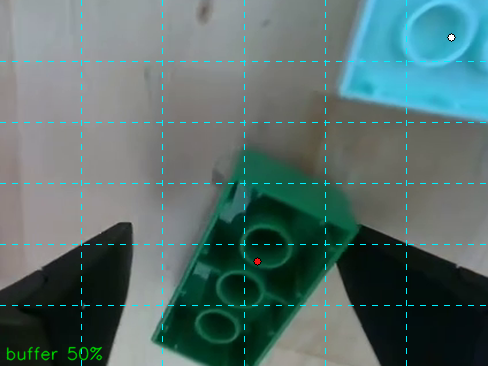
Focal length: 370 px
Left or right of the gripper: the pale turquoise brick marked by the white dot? Right.
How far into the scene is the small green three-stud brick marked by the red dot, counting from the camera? Roughly 94 millimeters.
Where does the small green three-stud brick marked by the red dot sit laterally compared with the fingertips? 5 millimeters right.
